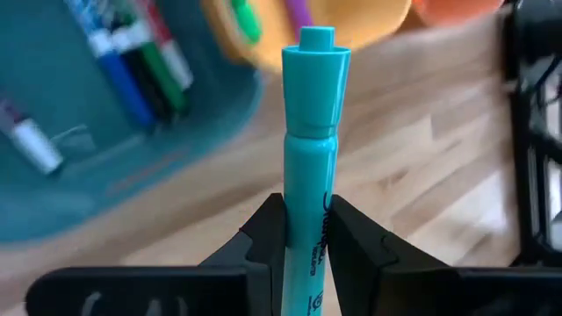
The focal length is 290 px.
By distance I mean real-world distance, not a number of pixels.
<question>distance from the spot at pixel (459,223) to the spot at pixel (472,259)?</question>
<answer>8.8 centimetres</answer>
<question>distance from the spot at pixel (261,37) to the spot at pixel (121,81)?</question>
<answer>10.5 centimetres</answer>
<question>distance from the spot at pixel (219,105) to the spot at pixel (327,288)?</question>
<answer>22.6 centimetres</answer>
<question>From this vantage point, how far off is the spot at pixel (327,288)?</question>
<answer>31.1 centimetres</answer>
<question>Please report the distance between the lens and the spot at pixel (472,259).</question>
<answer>47.9 centimetres</answer>
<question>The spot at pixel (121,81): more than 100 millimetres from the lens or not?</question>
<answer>yes</answer>
